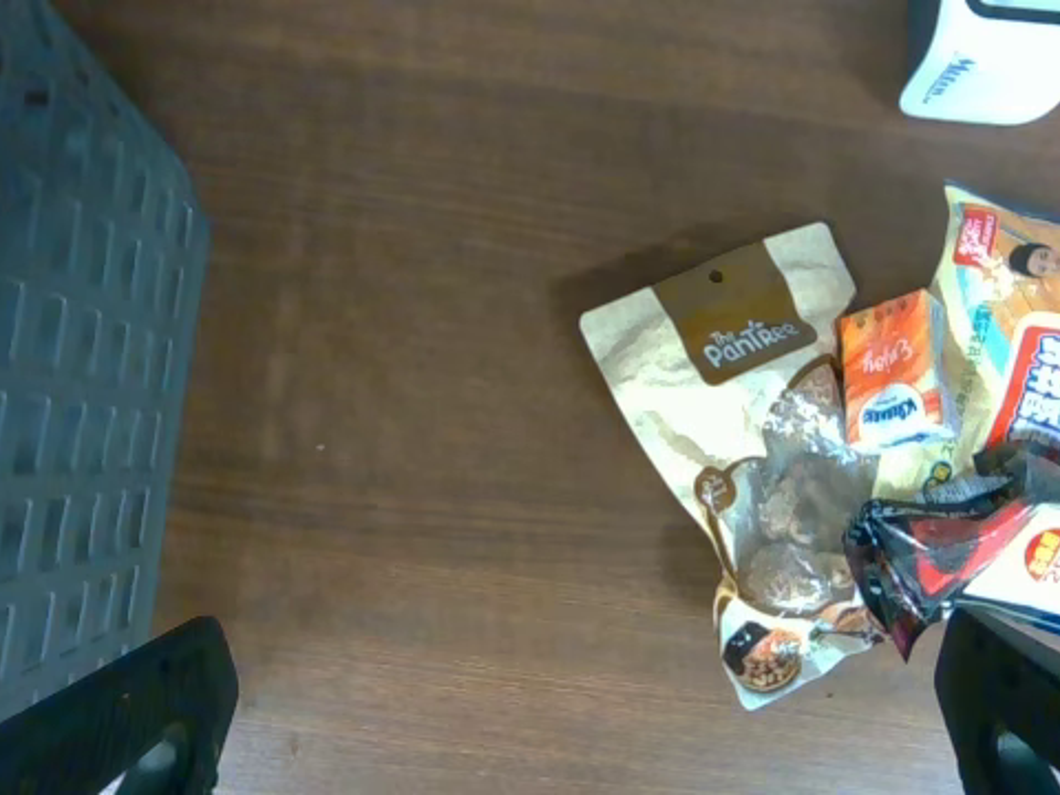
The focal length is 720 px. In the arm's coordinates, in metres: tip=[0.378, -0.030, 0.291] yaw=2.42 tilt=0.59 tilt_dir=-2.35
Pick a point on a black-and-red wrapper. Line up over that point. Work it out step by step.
Black-and-red wrapper: pixel (944, 550)
Where the gripper would land: (566, 530)
Error right in the image ≈ 0.182 m
Error up in the image ≈ -0.007 m
Image right, in the arm's axes = (cos(yaw), sin(yaw)) = (cos(2.42), sin(2.42)) = (-0.751, 0.661)
Image up, in the arm's axes = (-sin(yaw), cos(yaw)) = (-0.661, -0.751)
Move = error right × image right + error up × image up = 0.182 × (-0.751, 0.661) + (-0.007) × (-0.661, -0.751) = (-0.132, 0.126) m
Goal = tip + move = (0.378, -0.030) + (-0.132, 0.126) = (0.246, 0.096) m
Length of the move = √((-0.132)² + 0.126²) = 0.182 m
Lined up already (within 0.02 m)? 0.182 ≥ 0.02, so no
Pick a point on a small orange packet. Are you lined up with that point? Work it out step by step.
Small orange packet: pixel (893, 378)
Where the gripper would land: (566, 530)
Error right in the image ≈ 0.161 m
Error up in the image ≈ 0.078 m
Image right, in the arm's axes = (cos(yaw), sin(yaw)) = (cos(2.42), sin(2.42)) = (-0.751, 0.661)
Image up, in the arm's axes = (-sin(yaw), cos(yaw)) = (-0.661, -0.751)
Move = error right × image right + error up × image up = 0.161 × (-0.751, 0.661) + 0.078 × (-0.661, -0.751) = (-0.172, 0.048) m
Goal = tip + move = (0.378, -0.030) + (-0.172, 0.048) = (0.206, 0.018) m
Length of the move = √((-0.172)² + 0.048²) = 0.179 m
Lined up (within 0.02 m)? 0.179 ≥ 0.02, so no
